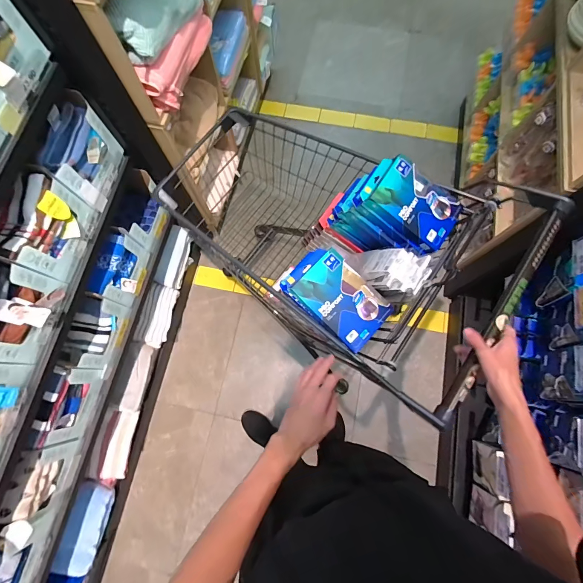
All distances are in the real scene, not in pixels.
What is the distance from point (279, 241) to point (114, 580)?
4.693 feet

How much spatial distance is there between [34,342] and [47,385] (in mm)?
135

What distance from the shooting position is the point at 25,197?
667 millimetres

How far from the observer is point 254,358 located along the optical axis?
4.568ft

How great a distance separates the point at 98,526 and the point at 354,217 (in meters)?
1.286

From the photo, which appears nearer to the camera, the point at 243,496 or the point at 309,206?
the point at 243,496

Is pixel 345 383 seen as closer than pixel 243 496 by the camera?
No

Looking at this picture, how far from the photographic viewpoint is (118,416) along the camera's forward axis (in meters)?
1.146

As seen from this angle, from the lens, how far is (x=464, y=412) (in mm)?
1222

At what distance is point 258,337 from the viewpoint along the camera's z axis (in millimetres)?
1411

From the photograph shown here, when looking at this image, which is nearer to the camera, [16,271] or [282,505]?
[282,505]

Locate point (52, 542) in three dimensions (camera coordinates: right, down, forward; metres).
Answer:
(-0.666, 0.701, 0.873)

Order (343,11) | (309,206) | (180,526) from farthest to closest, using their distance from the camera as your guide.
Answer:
1. (343,11)
2. (180,526)
3. (309,206)

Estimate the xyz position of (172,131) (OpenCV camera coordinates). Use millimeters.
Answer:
(-435, -586, 1147)

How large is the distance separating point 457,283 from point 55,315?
4.664 ft

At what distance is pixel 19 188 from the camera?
67.1 cm

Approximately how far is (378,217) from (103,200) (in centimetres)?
71.7

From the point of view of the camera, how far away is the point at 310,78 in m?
2.016

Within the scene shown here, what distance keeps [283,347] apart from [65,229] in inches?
35.30

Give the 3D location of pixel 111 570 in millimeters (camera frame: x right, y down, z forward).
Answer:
(-689, 1069, 1200)

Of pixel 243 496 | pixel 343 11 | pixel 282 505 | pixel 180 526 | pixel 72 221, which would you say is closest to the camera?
pixel 243 496

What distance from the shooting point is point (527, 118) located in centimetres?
106.3

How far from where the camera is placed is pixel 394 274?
2.206ft
